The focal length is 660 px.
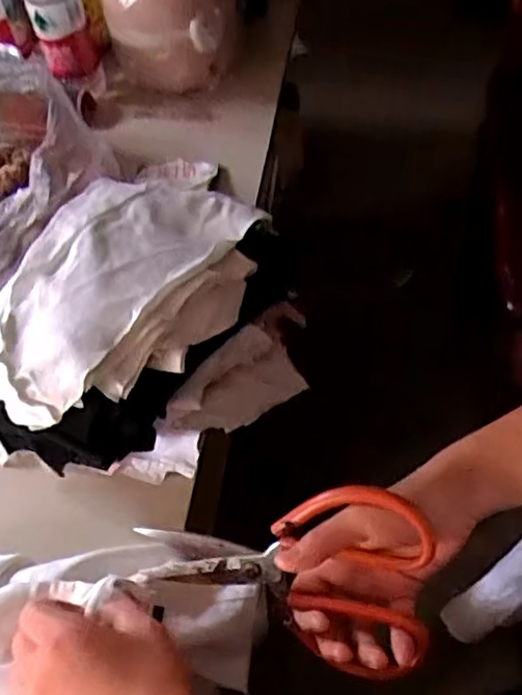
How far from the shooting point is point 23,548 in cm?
52.6

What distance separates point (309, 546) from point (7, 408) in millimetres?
261

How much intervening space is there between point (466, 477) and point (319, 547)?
102 millimetres

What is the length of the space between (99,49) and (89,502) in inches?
23.77

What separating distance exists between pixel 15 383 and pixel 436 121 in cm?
122.3

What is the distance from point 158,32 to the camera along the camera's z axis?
78.7 centimetres

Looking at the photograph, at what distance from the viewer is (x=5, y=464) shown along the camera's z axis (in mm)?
566

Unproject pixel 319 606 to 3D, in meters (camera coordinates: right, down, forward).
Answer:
(0.038, 0.165, 0.402)

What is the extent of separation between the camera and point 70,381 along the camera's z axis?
1.595 feet

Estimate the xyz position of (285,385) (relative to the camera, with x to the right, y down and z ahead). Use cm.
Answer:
(2.6, 3.8, 61.3)

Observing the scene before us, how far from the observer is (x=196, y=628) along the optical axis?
1.485 ft

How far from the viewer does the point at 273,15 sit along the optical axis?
3.259ft

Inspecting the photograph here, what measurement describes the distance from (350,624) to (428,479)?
10.5cm

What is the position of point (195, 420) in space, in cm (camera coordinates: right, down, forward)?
(-5.0, 6.2, 53.5)

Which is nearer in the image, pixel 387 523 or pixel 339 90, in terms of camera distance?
pixel 387 523

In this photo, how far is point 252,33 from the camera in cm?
93.2

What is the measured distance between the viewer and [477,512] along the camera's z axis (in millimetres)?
399

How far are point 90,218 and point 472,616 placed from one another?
0.46m

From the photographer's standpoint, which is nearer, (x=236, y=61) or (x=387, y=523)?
(x=387, y=523)

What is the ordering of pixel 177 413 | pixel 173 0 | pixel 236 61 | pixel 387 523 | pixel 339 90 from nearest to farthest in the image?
pixel 387 523 < pixel 177 413 < pixel 173 0 < pixel 236 61 < pixel 339 90

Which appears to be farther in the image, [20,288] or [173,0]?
[173,0]

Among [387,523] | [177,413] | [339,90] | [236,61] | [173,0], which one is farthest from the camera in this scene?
[339,90]

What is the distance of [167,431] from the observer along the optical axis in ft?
1.73
